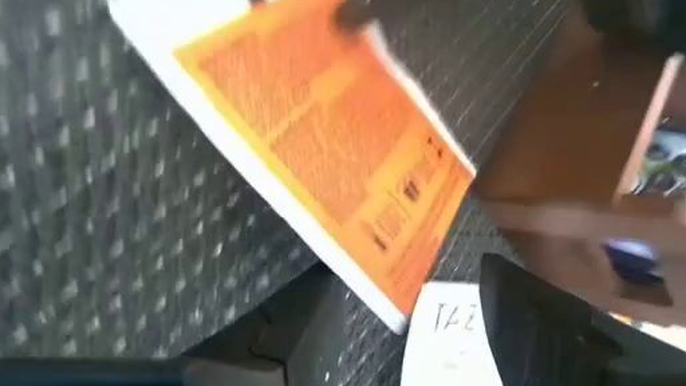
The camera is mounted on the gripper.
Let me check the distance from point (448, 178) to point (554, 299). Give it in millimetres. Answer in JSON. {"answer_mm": 65}
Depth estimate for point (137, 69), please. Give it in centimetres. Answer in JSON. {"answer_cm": 9.1}
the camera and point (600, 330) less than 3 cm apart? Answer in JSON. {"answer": false}
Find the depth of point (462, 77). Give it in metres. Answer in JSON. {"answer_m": 0.147}
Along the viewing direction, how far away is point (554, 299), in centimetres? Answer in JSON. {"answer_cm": 7.5}
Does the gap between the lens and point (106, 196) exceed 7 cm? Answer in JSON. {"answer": true}
